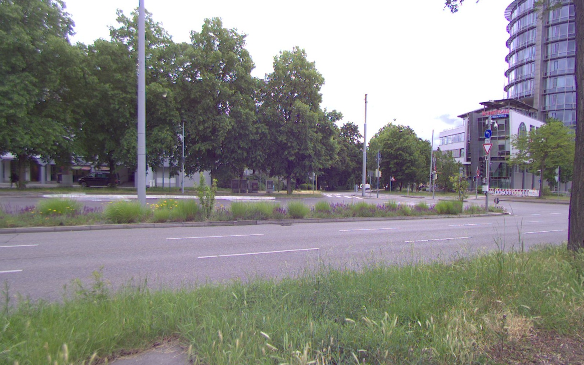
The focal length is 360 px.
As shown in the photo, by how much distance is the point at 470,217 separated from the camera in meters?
18.7

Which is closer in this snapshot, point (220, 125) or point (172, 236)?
point (172, 236)

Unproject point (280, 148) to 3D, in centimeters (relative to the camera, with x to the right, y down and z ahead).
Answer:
(-119, -323, 3493)

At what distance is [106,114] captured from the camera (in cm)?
2938

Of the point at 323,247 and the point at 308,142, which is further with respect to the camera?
the point at 308,142

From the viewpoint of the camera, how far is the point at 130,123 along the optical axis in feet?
96.4

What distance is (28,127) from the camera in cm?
2458

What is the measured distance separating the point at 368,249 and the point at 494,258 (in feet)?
10.3

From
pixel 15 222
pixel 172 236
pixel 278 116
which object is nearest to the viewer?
pixel 172 236

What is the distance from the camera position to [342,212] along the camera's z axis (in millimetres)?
17481

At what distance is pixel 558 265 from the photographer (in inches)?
203

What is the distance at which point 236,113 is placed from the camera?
32.0 metres

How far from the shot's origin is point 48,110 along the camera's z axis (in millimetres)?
26083

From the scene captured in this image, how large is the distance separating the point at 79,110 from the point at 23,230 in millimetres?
19356

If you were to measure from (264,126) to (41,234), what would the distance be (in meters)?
25.0

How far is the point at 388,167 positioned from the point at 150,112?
142 ft

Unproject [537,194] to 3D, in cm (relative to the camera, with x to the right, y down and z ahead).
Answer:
(3230, 156, 4718)

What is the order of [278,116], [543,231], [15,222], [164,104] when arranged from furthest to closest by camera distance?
1. [278,116]
2. [164,104]
3. [543,231]
4. [15,222]

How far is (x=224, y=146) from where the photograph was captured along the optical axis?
32419mm

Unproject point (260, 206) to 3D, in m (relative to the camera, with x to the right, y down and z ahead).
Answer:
(-1.34, 0.98, 15.28)

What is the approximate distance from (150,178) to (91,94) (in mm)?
21163

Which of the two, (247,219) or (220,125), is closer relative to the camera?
(247,219)

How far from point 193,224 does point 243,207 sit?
8.38 feet
